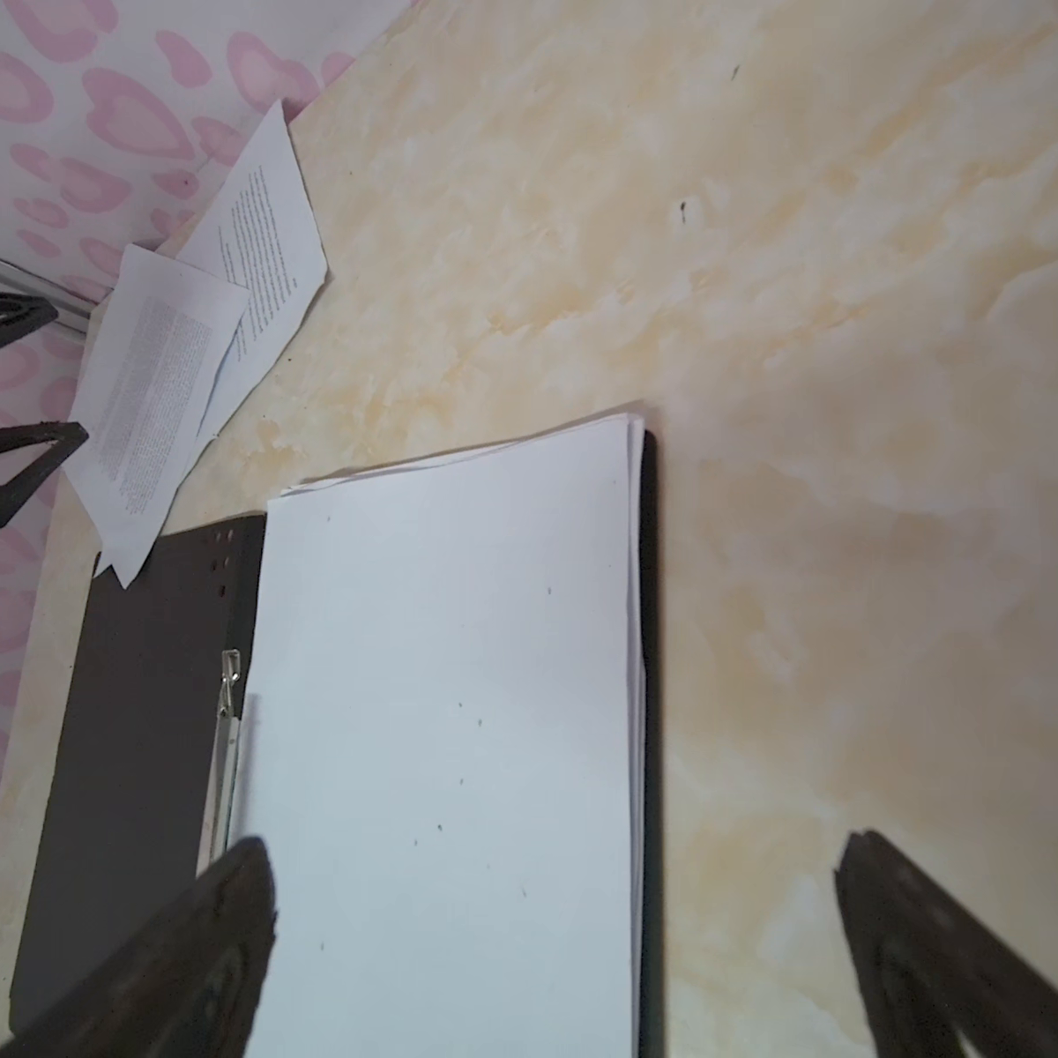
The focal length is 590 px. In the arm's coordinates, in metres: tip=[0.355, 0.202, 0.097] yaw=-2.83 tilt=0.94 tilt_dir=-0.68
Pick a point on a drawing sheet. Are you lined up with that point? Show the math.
Drawing sheet: at (438, 799)
Spot straight below the gripper: (736, 800)
Offset right in the picture ≈ -0.110 m
Offset up in the picture ≈ -0.006 m
Picture right, in the arm's axes = (cos(yaw), sin(yaw)) = (cos(-2.83), sin(-2.83)) = (-0.952, -0.307)
Picture up, in the arm's axes = (-sin(yaw), cos(yaw)) = (0.307, -0.952)
Move = offset right * picture right + offset up * picture up = -0.110 * (-0.952, -0.307) + (-0.006) * (0.307, -0.952) = (0.103, 0.039) m
New position = tip + move = (0.355, 0.202) + (0.103, 0.039) = (0.458, 0.241) m
Length of the move = sqrt(0.103^2 + 0.039^2) = 0.110 m
Lined up (within 0.02 m)? 0.110 >= 0.02, so no
